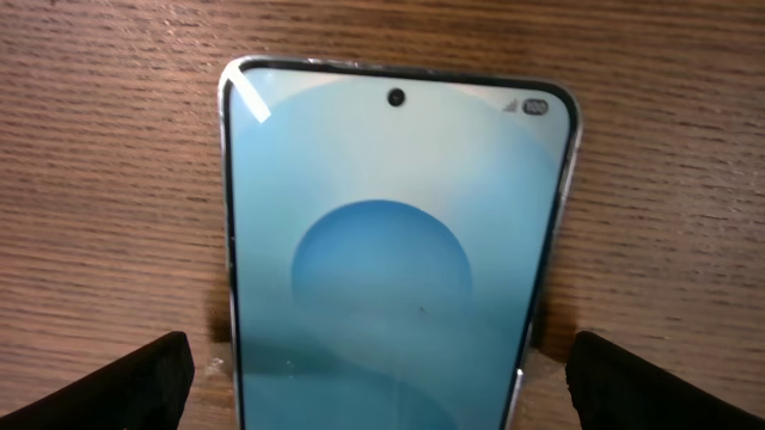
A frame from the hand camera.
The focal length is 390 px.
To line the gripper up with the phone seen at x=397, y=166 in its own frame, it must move 4.7 cm up.
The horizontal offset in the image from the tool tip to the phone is 0.4 cm to the right.
